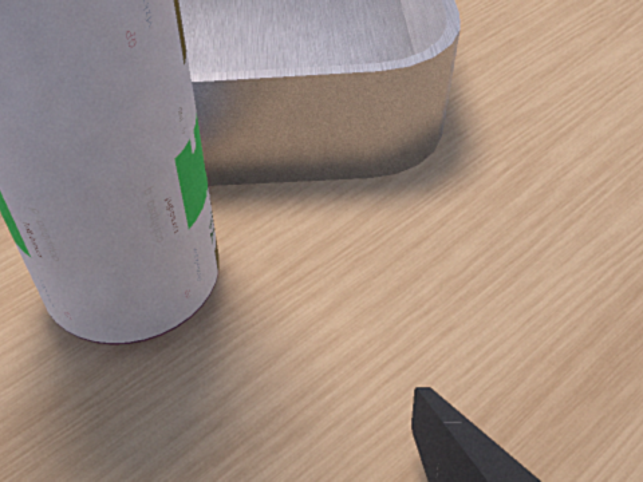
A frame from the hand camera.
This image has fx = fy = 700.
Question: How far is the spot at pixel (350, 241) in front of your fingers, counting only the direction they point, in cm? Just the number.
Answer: 6.4

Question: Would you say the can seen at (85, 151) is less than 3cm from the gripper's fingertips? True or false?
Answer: False.

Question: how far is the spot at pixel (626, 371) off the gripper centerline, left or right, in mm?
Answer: right by 111

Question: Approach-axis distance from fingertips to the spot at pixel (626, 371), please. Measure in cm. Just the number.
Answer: 1.7

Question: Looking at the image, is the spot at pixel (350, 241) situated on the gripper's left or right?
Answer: right

